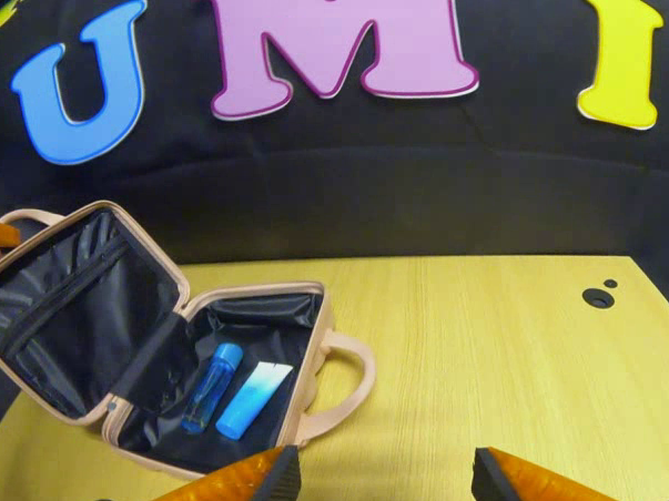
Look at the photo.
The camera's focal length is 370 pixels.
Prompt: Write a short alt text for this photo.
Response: An open case holding two blue toiletry containers sits on a table in front of a black backdrop with colorful letters.

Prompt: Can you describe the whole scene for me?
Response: A gripper with orange and black fingers is facing a light wood-look table with an open pink case on its left side. The case has a dark lining and holds a bottle and a tube. Behind the table, large colorful letters are fixed to a black backdrop.

Prompt: How far are the blue bottle at (210, 387) and the point at (193, 156) from each other? Answer in mm.
Response: 385 mm

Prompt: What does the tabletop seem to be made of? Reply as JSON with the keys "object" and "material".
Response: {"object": "tabletop", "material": "wood or wood-look laminate"}

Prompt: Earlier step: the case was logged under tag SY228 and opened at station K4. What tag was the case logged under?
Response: The case was logged under tag SY228.

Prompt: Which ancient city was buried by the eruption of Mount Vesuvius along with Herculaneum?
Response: Pompeii was buried along with Herculaneum when Vesuvius erupted in 79 AD.

Prompt: Which is farther from the spot the photo was taken from, the point at (559, 166) or the wooden table at (510, 382)?
Response: The point at (559, 166)

